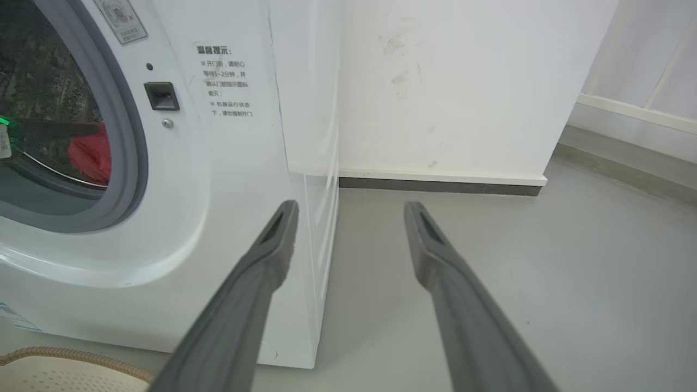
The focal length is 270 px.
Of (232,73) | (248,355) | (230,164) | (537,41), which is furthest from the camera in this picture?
(537,41)

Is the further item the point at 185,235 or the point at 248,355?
the point at 185,235

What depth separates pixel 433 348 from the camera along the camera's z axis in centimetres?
50.7

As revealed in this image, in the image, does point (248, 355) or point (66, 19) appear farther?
point (66, 19)

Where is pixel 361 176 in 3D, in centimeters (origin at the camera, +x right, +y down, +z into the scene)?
(5.2, -6.2, 91.3)

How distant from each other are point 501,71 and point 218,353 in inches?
33.62

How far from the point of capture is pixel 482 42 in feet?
2.169

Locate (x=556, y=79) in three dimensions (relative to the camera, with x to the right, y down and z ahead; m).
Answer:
(0.565, -0.309, 0.691)

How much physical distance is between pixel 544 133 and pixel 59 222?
1.075 m

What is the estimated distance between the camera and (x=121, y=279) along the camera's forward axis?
34.1 cm

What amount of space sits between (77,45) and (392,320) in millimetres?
606

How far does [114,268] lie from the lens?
34.6 cm

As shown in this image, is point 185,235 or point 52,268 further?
point 52,268

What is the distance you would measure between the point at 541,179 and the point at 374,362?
77.0cm

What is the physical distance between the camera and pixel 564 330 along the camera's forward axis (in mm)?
529

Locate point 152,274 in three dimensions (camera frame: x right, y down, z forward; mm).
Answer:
(-242, 100, 325)

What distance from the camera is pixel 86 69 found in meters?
0.197

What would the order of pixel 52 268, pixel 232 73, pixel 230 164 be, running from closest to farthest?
pixel 232 73, pixel 230 164, pixel 52 268

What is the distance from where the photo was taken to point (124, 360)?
1.541 ft

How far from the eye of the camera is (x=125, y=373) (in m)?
0.335

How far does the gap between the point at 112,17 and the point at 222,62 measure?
9.2 cm

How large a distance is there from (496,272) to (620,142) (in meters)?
1.030

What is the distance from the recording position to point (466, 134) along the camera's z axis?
0.796 m
